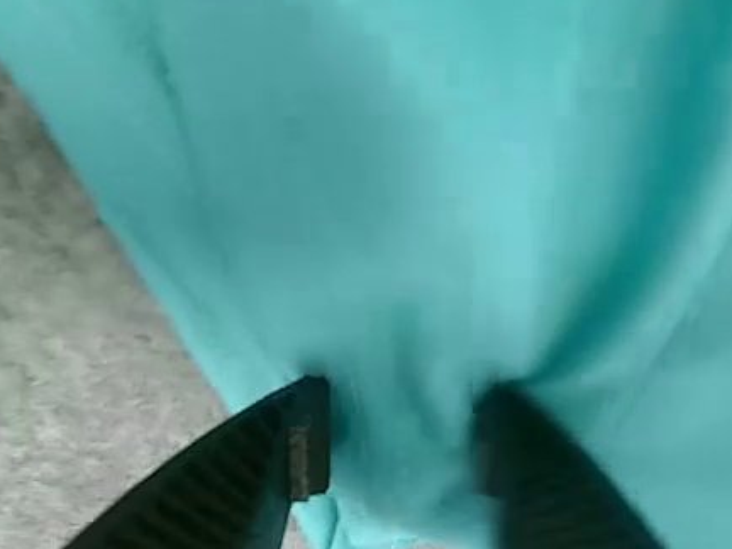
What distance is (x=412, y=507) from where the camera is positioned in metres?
0.139

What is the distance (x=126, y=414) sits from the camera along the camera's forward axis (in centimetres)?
13.7

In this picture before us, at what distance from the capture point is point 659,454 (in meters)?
0.125

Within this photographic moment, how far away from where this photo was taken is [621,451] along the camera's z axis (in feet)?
0.413

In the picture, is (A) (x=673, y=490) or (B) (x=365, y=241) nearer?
(B) (x=365, y=241)

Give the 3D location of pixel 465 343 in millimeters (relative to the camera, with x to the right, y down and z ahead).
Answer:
(15, 10, 116)

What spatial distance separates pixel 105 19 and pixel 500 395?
77mm

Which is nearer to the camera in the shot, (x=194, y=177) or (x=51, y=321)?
(x=194, y=177)

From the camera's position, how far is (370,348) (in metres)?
0.119

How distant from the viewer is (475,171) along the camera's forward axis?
0.329 feet

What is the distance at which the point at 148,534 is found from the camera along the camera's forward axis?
0.092 meters

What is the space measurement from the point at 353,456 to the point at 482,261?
0.151 feet

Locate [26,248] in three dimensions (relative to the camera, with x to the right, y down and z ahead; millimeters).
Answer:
(-51, -4, 117)

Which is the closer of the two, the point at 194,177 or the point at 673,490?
the point at 194,177

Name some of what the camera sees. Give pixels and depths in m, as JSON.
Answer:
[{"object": "teal shirt", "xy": [534, 126], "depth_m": 0.096}]

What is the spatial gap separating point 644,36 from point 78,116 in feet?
0.237

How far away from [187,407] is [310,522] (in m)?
0.033

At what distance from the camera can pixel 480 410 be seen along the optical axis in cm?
12.1
